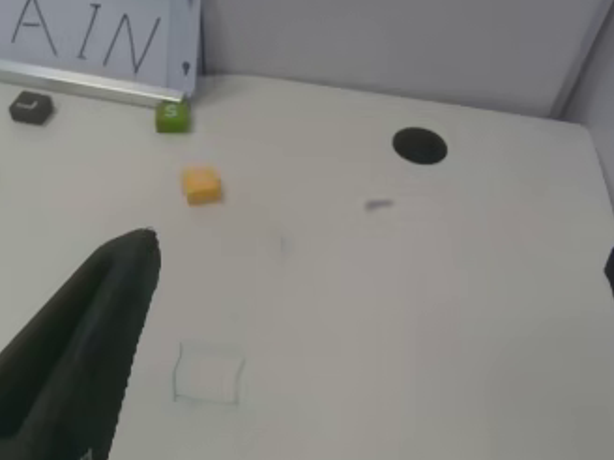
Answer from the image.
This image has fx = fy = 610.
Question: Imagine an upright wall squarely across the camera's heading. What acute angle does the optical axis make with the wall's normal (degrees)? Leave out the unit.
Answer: 48

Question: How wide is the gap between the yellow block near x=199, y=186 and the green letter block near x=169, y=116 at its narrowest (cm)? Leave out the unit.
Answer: 6.7

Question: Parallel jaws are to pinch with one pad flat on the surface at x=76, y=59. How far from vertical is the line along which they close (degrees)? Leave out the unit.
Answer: 60

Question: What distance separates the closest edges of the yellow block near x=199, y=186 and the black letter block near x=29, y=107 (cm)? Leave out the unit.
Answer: 16.2

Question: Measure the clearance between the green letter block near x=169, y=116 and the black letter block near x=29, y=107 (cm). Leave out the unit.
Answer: 9.8

